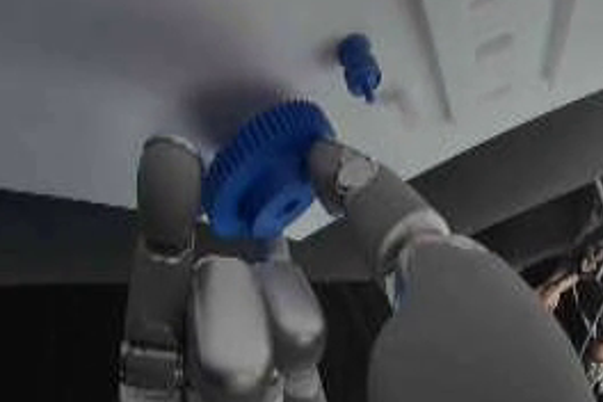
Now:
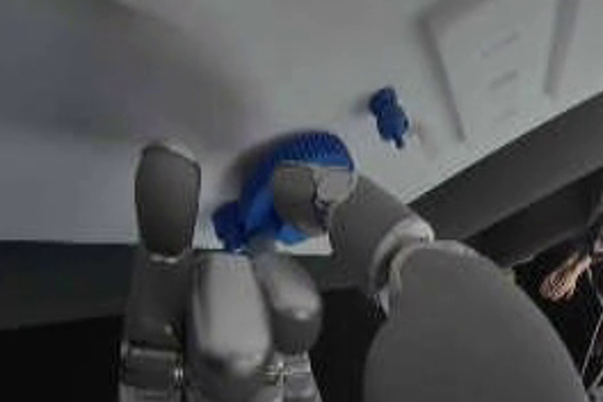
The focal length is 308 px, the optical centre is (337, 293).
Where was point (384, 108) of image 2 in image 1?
[354, 58]
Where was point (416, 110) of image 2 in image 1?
[394, 69]
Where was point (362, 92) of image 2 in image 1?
[330, 36]
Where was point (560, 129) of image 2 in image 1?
[555, 127]
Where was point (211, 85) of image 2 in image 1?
[149, 5]
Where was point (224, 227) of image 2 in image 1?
hidden
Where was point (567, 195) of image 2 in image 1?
[555, 210]
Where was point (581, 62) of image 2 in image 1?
[582, 44]
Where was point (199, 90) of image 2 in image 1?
[136, 10]
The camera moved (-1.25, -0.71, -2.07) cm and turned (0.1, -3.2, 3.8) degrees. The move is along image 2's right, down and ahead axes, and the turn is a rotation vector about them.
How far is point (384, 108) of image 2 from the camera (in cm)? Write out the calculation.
Match in image 1: (354, 58)
Lens distortion: too large to triangulate
Depth by eye ≈ 11.9 cm
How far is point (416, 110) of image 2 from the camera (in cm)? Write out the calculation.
Match in image 1: (394, 69)
Lens distortion: too large to triangulate
Depth by eye ≈ 14.1 cm
